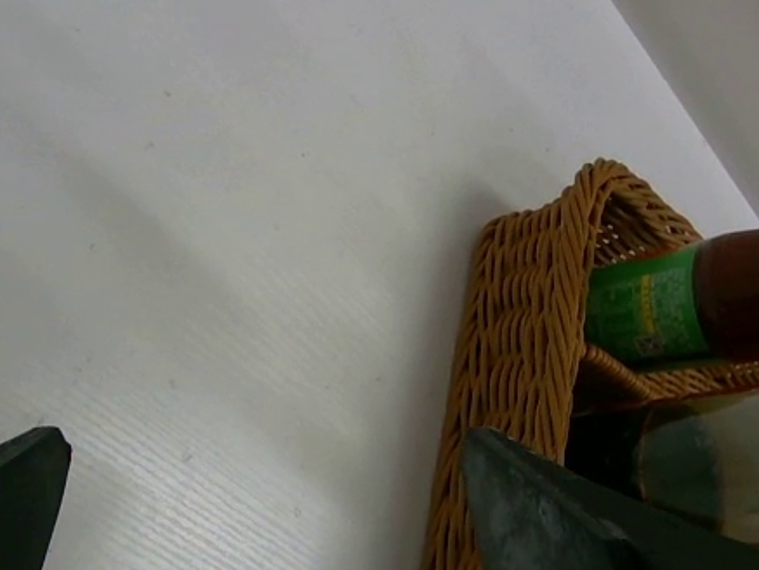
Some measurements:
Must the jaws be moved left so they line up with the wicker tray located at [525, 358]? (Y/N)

N

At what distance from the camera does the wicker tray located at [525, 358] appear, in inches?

It's about 10.9 in away.

